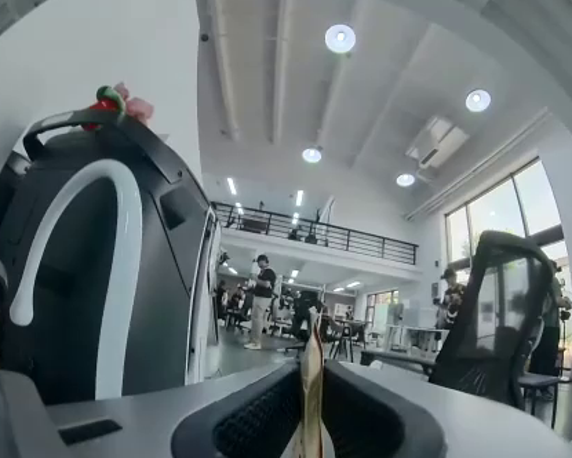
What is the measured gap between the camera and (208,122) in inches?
255.69

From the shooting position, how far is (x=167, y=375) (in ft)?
1.39

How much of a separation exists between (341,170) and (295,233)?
8.688 feet

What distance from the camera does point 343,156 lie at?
21.607 ft

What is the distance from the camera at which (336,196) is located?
666.0 centimetres

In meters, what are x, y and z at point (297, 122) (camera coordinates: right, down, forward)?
(0.281, -3.240, 6.070)

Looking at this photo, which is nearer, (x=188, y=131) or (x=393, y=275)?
(x=188, y=131)

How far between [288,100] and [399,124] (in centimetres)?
304.1

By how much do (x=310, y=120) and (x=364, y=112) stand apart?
159.5 cm

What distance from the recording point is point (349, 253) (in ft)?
20.04

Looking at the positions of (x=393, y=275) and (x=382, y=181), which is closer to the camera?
(x=393, y=275)

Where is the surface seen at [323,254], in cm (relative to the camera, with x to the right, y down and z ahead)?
(111.5, 75.9, 614.4)

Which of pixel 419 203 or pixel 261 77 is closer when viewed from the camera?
pixel 261 77

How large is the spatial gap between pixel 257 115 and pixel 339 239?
4.60 metres

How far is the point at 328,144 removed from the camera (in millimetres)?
6309

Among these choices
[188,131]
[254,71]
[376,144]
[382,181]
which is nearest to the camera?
[188,131]

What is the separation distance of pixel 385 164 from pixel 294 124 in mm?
3096

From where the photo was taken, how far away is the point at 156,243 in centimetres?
40.9

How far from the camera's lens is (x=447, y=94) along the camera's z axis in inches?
132.63

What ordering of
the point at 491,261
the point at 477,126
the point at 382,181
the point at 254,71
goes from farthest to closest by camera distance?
1. the point at 382,181
2. the point at 254,71
3. the point at 477,126
4. the point at 491,261

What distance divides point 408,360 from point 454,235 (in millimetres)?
6381

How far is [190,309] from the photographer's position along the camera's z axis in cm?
55.6

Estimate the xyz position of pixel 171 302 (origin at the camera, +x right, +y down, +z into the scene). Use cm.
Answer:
(-28.7, 17.4, 46.8)
